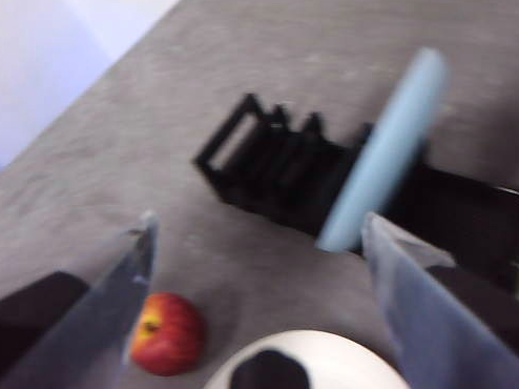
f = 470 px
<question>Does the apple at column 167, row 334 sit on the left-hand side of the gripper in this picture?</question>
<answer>Yes</answer>
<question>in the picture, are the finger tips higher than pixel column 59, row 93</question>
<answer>No</answer>
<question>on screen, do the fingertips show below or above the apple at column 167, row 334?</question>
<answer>Above</answer>
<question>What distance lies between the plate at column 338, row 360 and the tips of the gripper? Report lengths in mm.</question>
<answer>~307mm</answer>
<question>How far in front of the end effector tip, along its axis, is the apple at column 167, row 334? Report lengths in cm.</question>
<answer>~21.2cm</answer>
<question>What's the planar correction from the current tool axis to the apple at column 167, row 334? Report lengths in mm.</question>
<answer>83mm left and 242mm down</answer>
